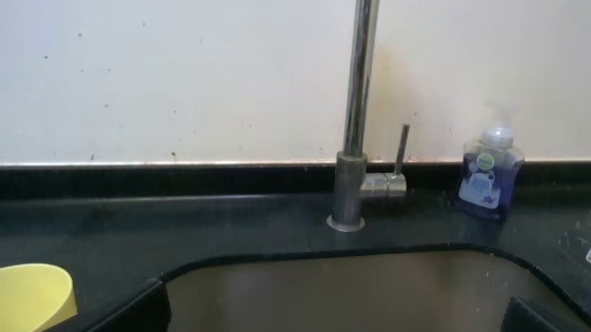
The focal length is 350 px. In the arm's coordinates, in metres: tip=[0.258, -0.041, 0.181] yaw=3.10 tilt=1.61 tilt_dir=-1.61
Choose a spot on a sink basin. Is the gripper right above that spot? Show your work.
Sink basin: at (398, 312)
Where the gripper would land: below the picture
Gap right in the picture ≈ 0.077 m
Gap up in the picture ≈ 0.241 m
Picture right, in the arm's axes = (cos(yaw), sin(yaw)) = (cos(3.10), sin(3.10)) = (-0.999, 0.042)
Picture up, in the arm's axes = (-sin(yaw), cos(yaw)) = (-0.042, -0.999)
Move = gap right × picture right + gap up × picture up = 0.077 × (-0.999, 0.042) + 0.241 × (-0.042, -0.999) = (-0.087, -0.238) m
New position = tip + move = (0.258, -0.041) + (-0.087, -0.238) = (0.171, -0.279) m
Distance to move = √((-0.087)² + (-0.238)²) = 0.253 m
Lined up (within 0.02 m)? 0.253 ≥ 0.02, so no
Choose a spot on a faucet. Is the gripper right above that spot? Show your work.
Faucet: at (359, 186)
Where the gripper would land: below the picture
Gap right in the picture ≈ 0.024 m
Gap up in the picture ≈ 0.303 m
Picture right, in the arm's axes = (cos(yaw), sin(yaw)) = (cos(3.10), sin(3.10)) = (-0.999, 0.042)
Picture up, in the arm's axes = (-sin(yaw), cos(yaw)) = (-0.042, -0.999)
Move = gap right × picture right + gap up × picture up = 0.024 × (-0.999, 0.042) + 0.303 × (-0.042, -0.999) = (-0.037, -0.302) m
New position = tip + move = (0.258, -0.041) + (-0.037, -0.302) = (0.221, -0.343) m
Distance to move = √((-0.037)² + (-0.302)²) = 0.304 m
Lined up (within 0.02 m)? 0.304 ≥ 0.02, so no
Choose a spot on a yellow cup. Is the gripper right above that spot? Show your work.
Yellow cup: at (36, 284)
Where the gripper would land: below the picture
Gap right in the picture ≈ -0.203 m
Gap up in the picture ≈ 0.099 m
Picture right, in the arm's axes = (cos(yaw), sin(yaw)) = (cos(3.10), sin(3.10)) = (-0.999, 0.042)
Picture up, in the arm's axes = (-sin(yaw), cos(yaw)) = (-0.042, -0.999)
Move = gap right × picture right + gap up × picture up = -0.203 × (-0.999, 0.042) + 0.099 × (-0.042, -0.999) = (0.199, -0.107) m
New position = tip + move = (0.258, -0.041) + (0.199, -0.107) = (0.457, -0.148) m
Distance to move = √(0.199² + (-0.107)²) = 0.226 m
Lined up (within 0.02 m)? 0.226 ≥ 0.02, so no
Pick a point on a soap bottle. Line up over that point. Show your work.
Soap bottle: at (492, 159)
Where the gripper would land: below the picture
Gap right in the picture ≈ 0.209 m
Gap up in the picture ≈ 0.368 m
Picture right, in the arm's axes = (cos(yaw), sin(yaw)) = (cos(3.10), sin(3.10)) = (-0.999, 0.042)
Picture up, in the arm's axes = (-sin(yaw), cos(yaw)) = (-0.042, -0.999)
Move = gap right × picture right + gap up × picture up = 0.209 × (-0.999, 0.042) + 0.368 × (-0.042, -0.999) = (-0.224, -0.359) m
New position = tip + move = (0.258, -0.041) + (-0.224, -0.359) = (0.034, -0.400) m
Distance to move = √((-0.224)² + (-0.359)²) = 0.423 m
Already lined up (within 0.02 m)? 0.423 ≥ 0.02, so no
